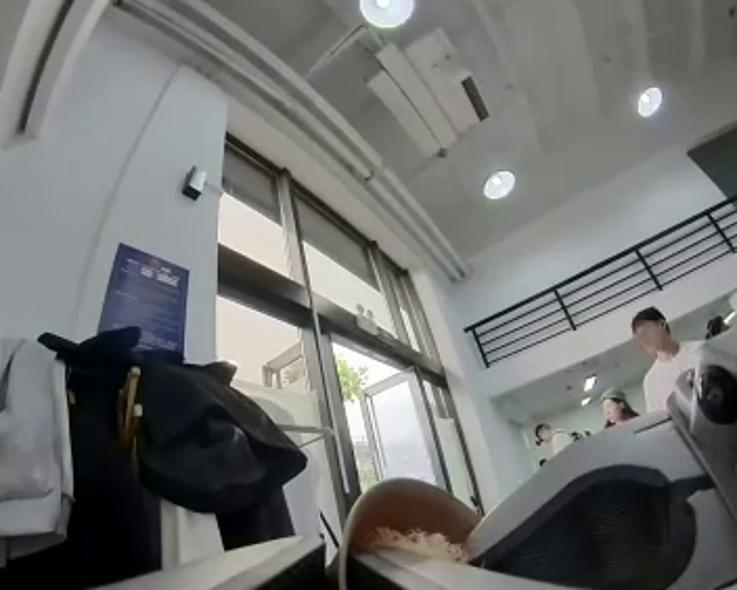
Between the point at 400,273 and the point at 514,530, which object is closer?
the point at 514,530

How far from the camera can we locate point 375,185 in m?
4.61

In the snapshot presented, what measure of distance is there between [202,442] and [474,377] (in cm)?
482.0

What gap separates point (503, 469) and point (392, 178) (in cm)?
434.9

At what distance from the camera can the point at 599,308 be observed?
4.84 m

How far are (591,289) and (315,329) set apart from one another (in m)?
5.00

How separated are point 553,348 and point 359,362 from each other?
12.181ft

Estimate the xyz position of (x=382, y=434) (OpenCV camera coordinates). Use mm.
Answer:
(190, 1631, 3490)

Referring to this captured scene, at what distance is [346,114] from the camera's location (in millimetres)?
4190

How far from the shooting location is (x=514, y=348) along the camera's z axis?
5335mm

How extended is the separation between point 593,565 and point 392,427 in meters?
3.69

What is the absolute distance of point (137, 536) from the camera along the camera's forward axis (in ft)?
1.00

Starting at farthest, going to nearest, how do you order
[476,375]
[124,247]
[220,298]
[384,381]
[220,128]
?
[476,375]
[384,381]
[220,128]
[220,298]
[124,247]

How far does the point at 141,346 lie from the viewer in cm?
87.9

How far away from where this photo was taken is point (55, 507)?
0.26m

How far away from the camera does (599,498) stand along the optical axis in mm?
87

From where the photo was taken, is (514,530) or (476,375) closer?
(514,530)

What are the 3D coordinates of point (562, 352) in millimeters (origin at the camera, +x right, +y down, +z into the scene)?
(3222, 800, 4861)

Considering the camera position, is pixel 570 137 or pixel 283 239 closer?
pixel 283 239

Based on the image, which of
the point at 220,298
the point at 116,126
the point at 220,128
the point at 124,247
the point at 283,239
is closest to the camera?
the point at 124,247

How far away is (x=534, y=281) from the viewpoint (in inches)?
221.52

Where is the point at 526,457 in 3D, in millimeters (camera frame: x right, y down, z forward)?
(2579, 2398, 4315)

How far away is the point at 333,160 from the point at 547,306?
4169 mm
